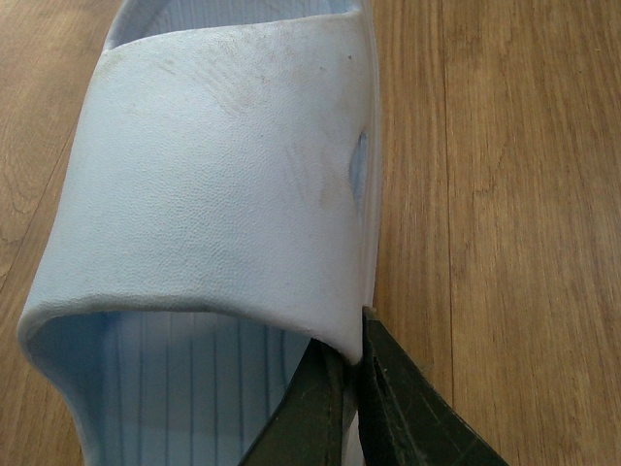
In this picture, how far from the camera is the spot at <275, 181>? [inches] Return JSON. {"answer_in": 3.0}
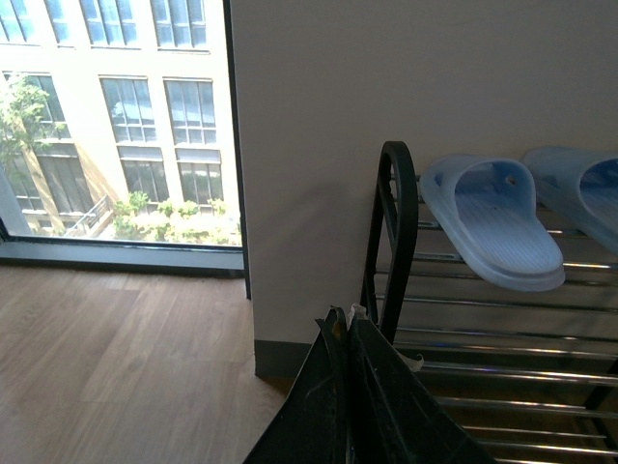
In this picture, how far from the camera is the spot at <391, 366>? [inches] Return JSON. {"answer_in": 2.9}
